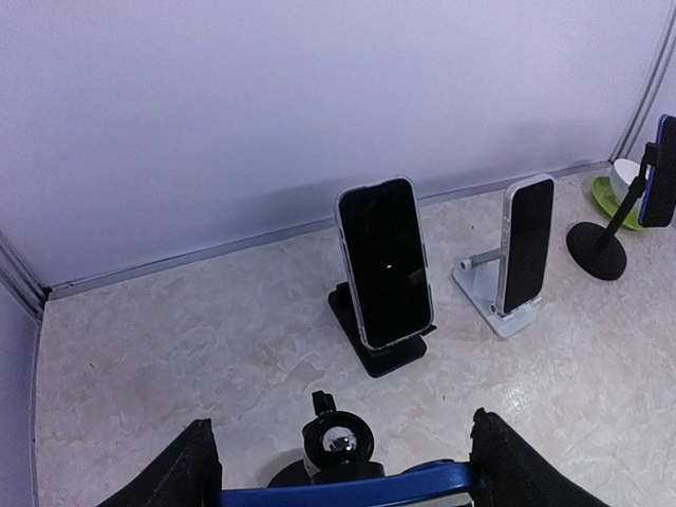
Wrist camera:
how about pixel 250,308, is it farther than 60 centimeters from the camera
no
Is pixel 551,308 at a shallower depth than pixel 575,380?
no
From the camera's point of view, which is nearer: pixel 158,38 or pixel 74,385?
pixel 158,38
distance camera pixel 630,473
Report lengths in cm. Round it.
28
